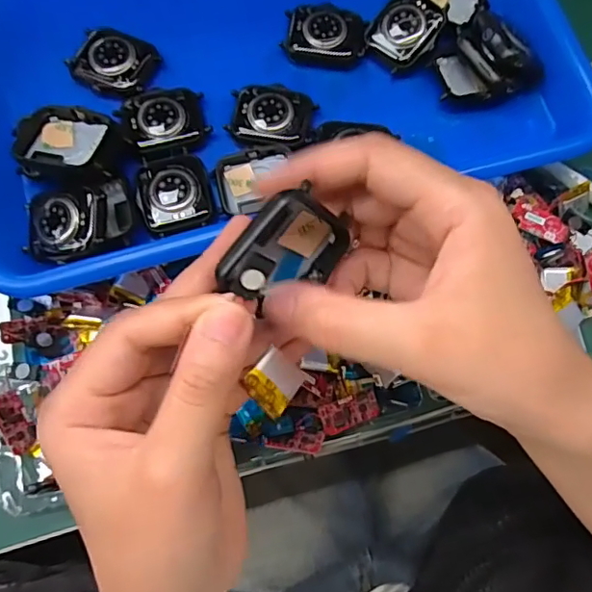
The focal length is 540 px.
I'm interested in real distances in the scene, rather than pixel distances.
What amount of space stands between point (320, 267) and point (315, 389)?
8.0 centimetres

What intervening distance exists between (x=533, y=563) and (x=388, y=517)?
0.14 m

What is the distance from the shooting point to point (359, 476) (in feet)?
1.32

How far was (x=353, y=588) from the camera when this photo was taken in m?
0.36

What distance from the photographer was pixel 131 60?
303 millimetres

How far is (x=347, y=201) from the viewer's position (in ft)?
0.65

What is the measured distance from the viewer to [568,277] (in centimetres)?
27.2

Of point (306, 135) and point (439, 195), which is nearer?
point (439, 195)

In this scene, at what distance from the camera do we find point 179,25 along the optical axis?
343 mm

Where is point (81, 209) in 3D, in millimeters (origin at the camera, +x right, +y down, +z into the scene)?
(-101, -41, 265)

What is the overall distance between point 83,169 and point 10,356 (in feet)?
0.32

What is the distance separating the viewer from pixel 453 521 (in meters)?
0.35

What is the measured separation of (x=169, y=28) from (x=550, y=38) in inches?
8.93

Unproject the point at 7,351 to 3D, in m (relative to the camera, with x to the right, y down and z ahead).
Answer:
(-0.141, 0.028, 0.276)

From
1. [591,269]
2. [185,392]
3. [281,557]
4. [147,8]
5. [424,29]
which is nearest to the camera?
[185,392]

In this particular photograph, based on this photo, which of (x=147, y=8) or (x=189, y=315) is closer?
(x=189, y=315)

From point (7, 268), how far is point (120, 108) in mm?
103

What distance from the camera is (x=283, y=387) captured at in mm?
194

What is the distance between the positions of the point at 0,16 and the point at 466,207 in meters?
0.28

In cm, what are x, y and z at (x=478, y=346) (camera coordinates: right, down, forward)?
(5.9, 1.6, 16.7)

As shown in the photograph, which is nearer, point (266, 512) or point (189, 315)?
point (189, 315)

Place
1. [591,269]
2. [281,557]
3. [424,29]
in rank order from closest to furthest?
[591,269] < [424,29] < [281,557]

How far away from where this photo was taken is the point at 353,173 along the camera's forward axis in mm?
180
